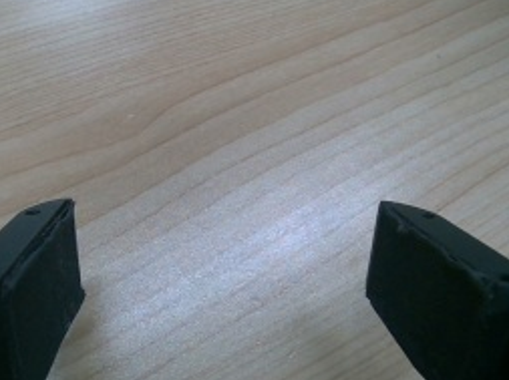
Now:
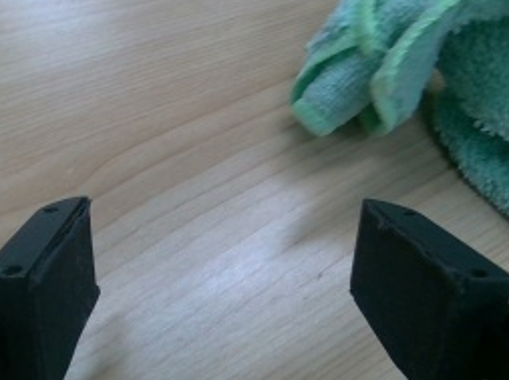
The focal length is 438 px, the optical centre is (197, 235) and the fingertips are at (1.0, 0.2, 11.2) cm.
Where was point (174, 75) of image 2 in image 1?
[238, 19]
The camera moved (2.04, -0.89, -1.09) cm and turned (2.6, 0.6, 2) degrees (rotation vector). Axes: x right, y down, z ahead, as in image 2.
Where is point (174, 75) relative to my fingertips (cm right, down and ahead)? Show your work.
Same point in image 1: (238, 19)
Lens distortion: small
With the camera's turn undone = (238, 19) rotated by (-2.6, -0.6, -2) degrees = (226, 42)
Parallax in x = 226 - 174 = 52 px
Pixels from centre = 226 - 197 = 29 px
Depth = (focal length * move right - pixels from centre * move ahead) / parallax = (438 * 2.04 - 29 * (-1.09)) / 52 = (893.52 - (-31.61)) / 52 = 925.13 / 52 = 17.8 cm
Right of the camera = (x - centre x) * depth / focal length = (174 - 197) * 17.8 / 438 = -0.9 cm
Down from the camera = (y - centre y) * depth / focal length = (75 - 235) * 17.8 / 438 = -6.5 cm
Offset = (right, down, depth) - fingertips = (-0.9, -6.5, 17.8) - (1.0, 0.2, 11.2) = (-1.9, -6.7, 6.6) cm
If I closed now, would that point be between the fingertips? no
